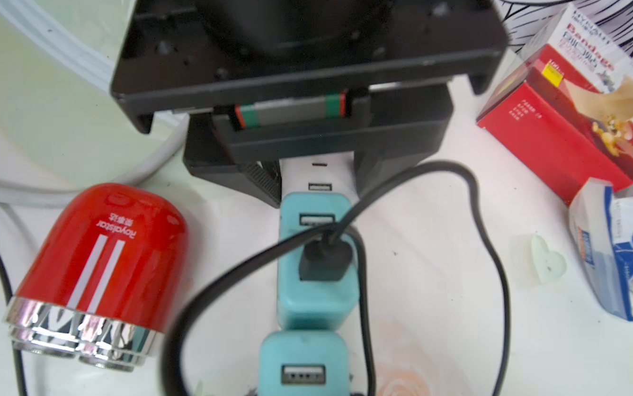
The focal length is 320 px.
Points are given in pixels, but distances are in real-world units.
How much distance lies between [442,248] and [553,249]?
10.0 cm

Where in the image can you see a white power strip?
(316, 172)

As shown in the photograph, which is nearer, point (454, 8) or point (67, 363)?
point (454, 8)

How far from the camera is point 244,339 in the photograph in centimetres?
15.3

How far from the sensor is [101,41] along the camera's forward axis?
0.192 m

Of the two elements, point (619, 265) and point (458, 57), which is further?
point (619, 265)

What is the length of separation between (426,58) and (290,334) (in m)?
0.074

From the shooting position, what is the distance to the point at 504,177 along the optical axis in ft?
0.843

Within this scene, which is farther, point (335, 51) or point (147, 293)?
point (147, 293)

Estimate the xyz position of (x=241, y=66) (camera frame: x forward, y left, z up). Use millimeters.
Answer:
(82, 19, 31)

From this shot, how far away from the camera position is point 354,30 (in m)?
0.081

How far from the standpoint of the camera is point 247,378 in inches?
5.79

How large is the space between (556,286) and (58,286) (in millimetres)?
295

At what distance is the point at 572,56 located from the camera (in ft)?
0.871

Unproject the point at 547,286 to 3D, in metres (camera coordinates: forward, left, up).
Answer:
(0.230, -0.164, -0.060)

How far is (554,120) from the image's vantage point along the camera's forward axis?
0.776 ft

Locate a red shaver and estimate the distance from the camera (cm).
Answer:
[103,270], 11.8 cm

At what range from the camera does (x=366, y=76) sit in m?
0.082

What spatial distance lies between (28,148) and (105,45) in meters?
0.073
